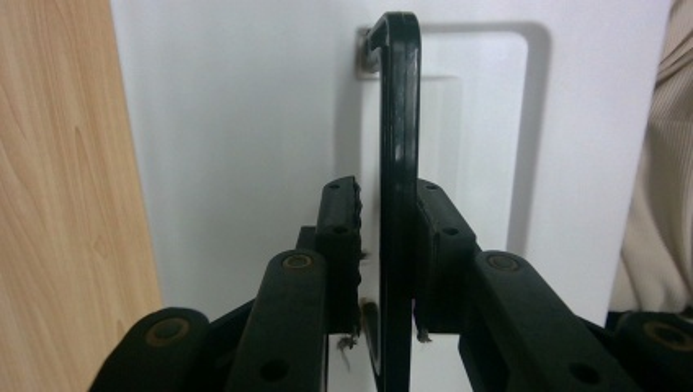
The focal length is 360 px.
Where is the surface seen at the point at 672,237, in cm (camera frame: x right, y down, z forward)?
(27.4, 3.5, 29.6)

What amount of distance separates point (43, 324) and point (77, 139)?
0.193m

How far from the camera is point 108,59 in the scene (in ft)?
0.866

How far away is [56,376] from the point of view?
0.356m

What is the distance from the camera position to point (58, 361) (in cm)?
35.1

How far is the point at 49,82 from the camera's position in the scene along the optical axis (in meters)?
0.273

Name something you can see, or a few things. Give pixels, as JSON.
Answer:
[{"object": "black handle", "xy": [399, 123]}, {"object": "white lid", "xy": [245, 106]}]

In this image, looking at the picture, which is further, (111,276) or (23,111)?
(111,276)

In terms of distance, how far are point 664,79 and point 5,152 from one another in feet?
1.745

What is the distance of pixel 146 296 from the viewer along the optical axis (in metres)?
0.320

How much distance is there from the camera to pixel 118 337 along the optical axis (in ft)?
1.103

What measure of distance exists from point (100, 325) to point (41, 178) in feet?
0.475

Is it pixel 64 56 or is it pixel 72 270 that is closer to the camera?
pixel 64 56

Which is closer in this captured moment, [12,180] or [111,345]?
[12,180]

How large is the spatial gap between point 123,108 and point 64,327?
0.227m

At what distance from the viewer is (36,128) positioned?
11.18 inches

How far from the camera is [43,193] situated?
30.0 cm

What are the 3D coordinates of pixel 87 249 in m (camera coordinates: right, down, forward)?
(-0.229, 0.047, 0.311)
